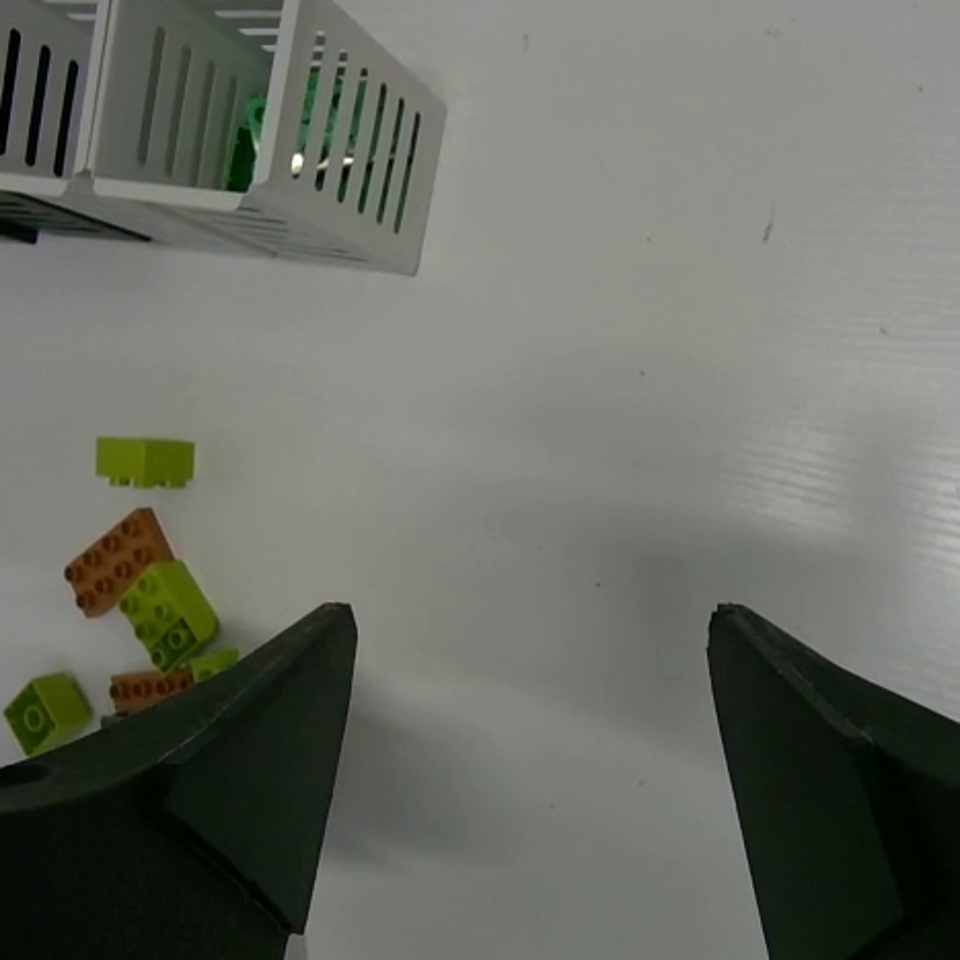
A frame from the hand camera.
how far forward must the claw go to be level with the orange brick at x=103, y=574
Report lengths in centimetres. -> 16.8
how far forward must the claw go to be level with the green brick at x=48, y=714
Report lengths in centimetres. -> 11.5
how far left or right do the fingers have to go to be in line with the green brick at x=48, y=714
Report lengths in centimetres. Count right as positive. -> -25.9
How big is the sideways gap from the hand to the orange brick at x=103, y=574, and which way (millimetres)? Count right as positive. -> -226
